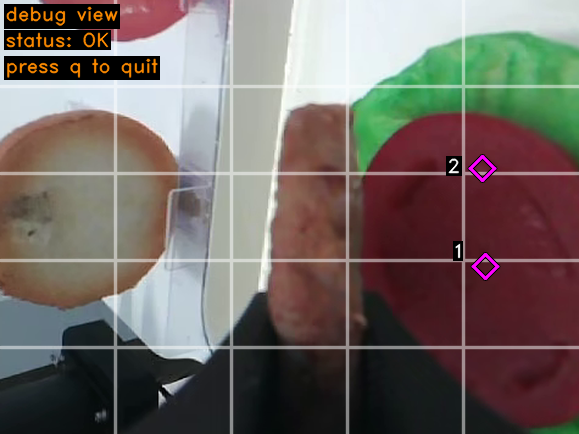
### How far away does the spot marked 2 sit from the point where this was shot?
146 mm

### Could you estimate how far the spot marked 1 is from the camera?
150 mm

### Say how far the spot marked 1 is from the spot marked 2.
25 mm

